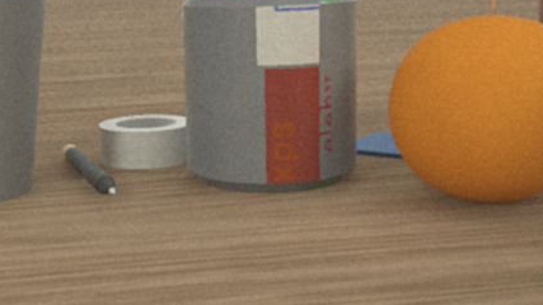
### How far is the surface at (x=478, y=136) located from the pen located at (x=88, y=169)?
17.8 centimeters

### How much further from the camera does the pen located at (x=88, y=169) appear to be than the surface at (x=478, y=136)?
7.2 centimeters

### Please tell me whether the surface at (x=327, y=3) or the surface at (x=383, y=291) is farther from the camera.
the surface at (x=327, y=3)

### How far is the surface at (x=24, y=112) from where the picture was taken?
40.2 centimeters

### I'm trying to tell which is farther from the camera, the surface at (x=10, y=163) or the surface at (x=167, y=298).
the surface at (x=10, y=163)

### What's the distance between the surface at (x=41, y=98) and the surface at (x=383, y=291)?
47.2 centimeters

